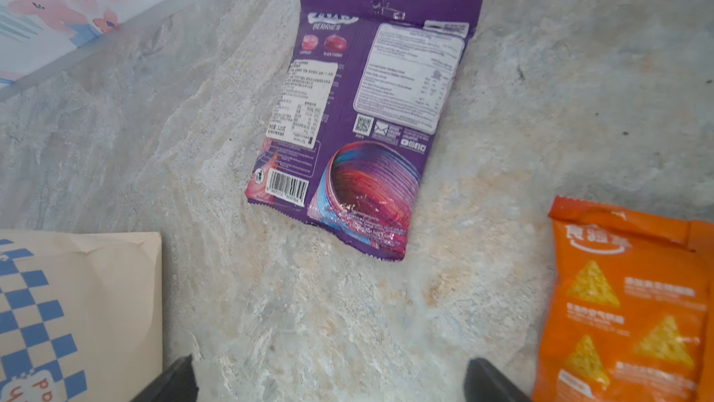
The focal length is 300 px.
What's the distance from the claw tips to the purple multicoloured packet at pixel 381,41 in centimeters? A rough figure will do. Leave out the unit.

19

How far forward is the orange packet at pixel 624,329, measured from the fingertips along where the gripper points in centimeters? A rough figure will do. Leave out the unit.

3

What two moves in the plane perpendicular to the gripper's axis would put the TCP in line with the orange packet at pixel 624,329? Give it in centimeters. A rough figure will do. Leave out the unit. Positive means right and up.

(14, -2)

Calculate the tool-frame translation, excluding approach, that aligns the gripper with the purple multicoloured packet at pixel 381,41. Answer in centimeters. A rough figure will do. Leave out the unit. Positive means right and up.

(4, 9)

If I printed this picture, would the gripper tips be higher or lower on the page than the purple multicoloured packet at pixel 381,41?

lower

